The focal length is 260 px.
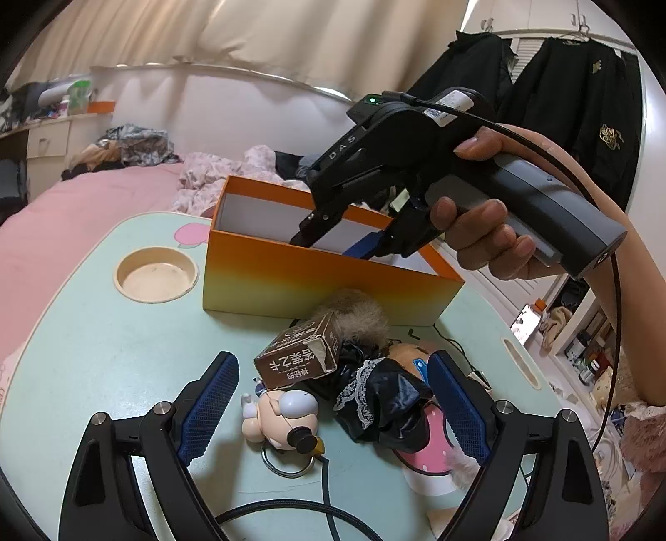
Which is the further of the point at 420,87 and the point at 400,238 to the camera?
the point at 420,87

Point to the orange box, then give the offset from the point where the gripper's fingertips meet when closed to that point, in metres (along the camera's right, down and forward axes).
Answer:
[291,279], offset (-0.028, -0.037, 0.047)

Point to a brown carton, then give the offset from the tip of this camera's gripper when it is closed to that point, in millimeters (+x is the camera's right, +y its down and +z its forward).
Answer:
(298,358), offset (-17, 3, -8)

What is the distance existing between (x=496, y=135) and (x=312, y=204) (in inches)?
8.14

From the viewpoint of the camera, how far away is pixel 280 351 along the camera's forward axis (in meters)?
0.123

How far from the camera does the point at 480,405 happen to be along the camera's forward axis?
0.215 feet

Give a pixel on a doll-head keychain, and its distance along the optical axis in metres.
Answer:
(281,412), 0.109 metres

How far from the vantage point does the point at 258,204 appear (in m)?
0.258

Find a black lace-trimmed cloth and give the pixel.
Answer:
(379, 400)

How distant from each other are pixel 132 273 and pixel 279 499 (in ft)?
0.707

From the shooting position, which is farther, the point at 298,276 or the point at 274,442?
the point at 298,276

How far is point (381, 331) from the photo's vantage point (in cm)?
17.6

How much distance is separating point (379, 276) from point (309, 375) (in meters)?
0.102

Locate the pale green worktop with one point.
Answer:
(96, 341)

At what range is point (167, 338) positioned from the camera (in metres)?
0.143

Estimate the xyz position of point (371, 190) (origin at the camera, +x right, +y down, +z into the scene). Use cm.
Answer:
(2.5, -6.0, 15.7)

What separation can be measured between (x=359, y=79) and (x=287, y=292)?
142.1cm

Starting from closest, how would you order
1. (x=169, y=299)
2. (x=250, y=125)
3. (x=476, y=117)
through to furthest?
(x=476, y=117) < (x=169, y=299) < (x=250, y=125)

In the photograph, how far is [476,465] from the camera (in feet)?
0.458

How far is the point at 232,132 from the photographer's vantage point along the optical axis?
1.123m

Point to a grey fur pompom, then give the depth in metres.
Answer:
[358, 310], 0.179 metres

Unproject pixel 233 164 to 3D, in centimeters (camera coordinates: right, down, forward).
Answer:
(-45.8, -54.9, 103.0)

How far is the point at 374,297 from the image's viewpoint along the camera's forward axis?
0.210m
